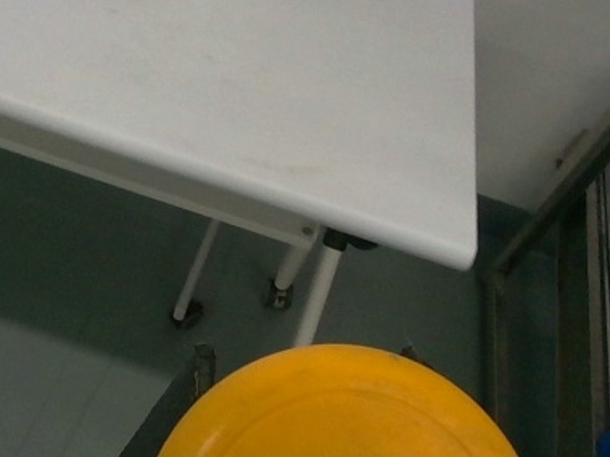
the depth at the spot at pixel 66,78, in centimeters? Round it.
50 centimeters.

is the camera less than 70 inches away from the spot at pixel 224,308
Yes.

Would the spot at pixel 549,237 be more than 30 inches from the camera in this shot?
Yes.

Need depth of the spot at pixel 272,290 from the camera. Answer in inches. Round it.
49 inches.

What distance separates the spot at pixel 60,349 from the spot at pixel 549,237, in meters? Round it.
0.97 meters.

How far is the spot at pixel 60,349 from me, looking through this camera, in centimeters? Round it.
110 centimeters.

